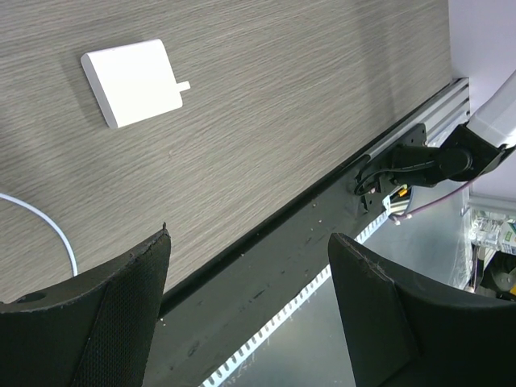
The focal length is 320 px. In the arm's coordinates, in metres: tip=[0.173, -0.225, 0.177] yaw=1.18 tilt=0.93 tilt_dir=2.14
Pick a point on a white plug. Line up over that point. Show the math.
White plug: at (131, 78)
Going straight down, the gripper lands at: (139, 192)
Error right in the picture ~ -0.011 m
Error up in the picture ~ 0.089 m
Picture right, in the arm's axes = (cos(yaw), sin(yaw)) = (cos(1.18), sin(1.18)) = (0.381, 0.925)
Picture up, in the arm's axes = (-sin(yaw), cos(yaw)) = (-0.925, 0.381)
Move = error right * picture right + error up * picture up = -0.011 * (0.381, 0.925) + 0.089 * (-0.925, 0.381) = (-0.087, 0.024) m
Goal = tip + move = (0.173, -0.225) + (-0.087, 0.024) = (0.086, -0.201) m
Distance to move = sqrt((-0.087)**2 + 0.024**2) = 0.090 m
Lined up before the move (within 0.02 m)? 0.090 >= 0.02, so no
